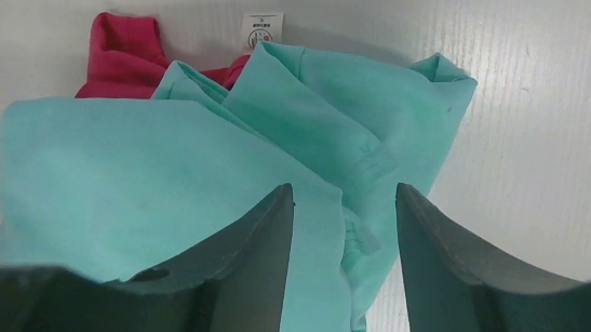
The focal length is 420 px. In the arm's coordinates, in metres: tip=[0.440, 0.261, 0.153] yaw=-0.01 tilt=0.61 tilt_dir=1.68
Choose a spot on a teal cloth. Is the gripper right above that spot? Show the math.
Teal cloth: at (116, 184)
Where the gripper would land: (356, 141)
Offset right in the image ≈ -0.112 m
Offset up in the image ≈ -0.014 m
Image right, in the arm's axes = (cos(yaw), sin(yaw)) = (cos(-0.01), sin(-0.01)) = (1.000, -0.010)
Image up, in the arm's axes = (-sin(yaw), cos(yaw)) = (0.010, 1.000)
Move = offset right · image right + offset up · image up = -0.112 · (1.000, -0.010) + (-0.014) · (0.010, 1.000) = (-0.112, -0.013) m
Target = tip + move = (0.440, 0.261) + (-0.112, -0.013) = (0.328, 0.248) m
Distance to move = √((-0.112)² + (-0.013)²) = 0.113 m
Lined up (within 0.02 m)? 0.113 ≥ 0.02, so no
